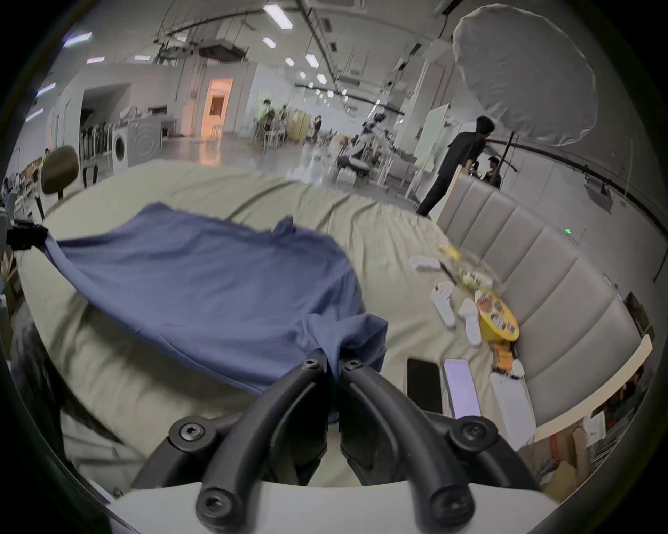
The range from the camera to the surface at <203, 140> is 437 centimeters.
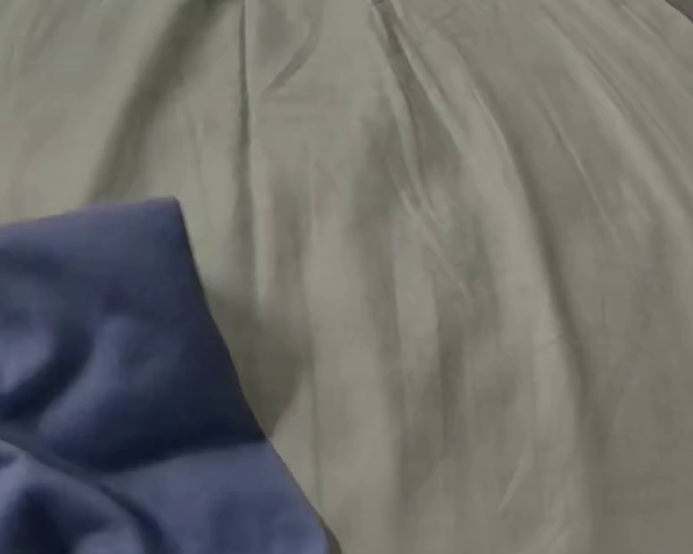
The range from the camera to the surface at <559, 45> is 33 centimeters.
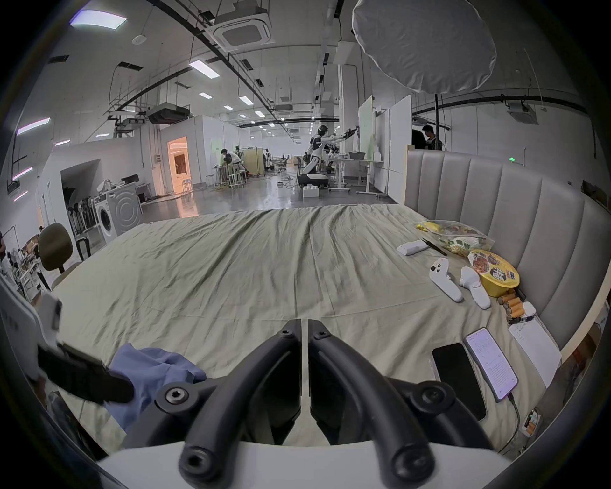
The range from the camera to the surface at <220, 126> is 606 centimeters.
